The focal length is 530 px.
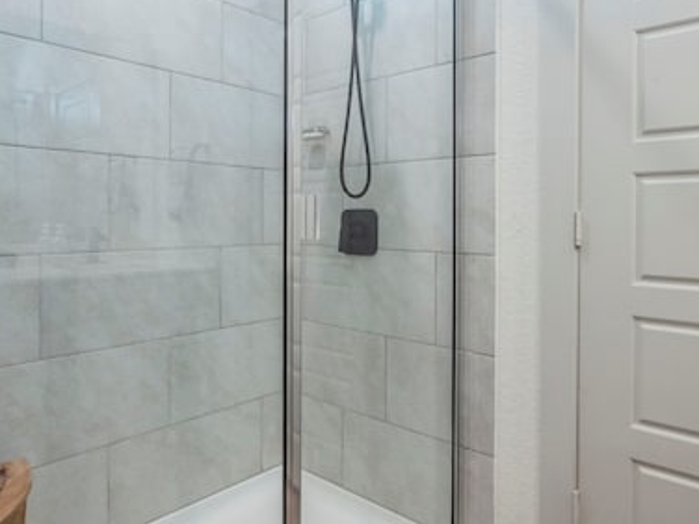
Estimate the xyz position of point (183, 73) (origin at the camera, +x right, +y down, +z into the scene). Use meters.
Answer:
(-0.54, -0.61, 1.71)

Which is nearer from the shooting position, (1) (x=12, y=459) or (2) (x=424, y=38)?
(1) (x=12, y=459)

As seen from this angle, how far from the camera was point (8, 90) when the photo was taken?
4.36ft

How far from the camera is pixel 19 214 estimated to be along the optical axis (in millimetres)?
1369

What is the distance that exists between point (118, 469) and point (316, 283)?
83 centimetres

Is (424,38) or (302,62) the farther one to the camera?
(424,38)

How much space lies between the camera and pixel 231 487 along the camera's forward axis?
189cm

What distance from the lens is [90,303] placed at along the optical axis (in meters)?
1.52

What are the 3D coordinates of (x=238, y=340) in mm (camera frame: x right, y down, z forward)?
(-407, 291, 1921)

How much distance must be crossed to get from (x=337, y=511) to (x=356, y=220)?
0.95 metres

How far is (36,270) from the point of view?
1.41 meters

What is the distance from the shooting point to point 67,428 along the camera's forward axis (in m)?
1.48

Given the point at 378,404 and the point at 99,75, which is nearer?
the point at 99,75

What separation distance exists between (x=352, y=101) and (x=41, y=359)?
1.22 m

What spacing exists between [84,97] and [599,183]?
1.42 m

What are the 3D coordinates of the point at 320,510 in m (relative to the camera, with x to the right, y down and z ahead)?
(-0.09, 0.76, 1.61)

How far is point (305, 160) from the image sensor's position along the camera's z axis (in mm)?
1461

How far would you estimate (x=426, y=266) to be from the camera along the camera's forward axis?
5.66ft

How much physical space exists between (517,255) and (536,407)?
1.42ft

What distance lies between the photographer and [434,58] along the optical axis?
1695 mm

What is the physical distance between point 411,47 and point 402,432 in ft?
4.14
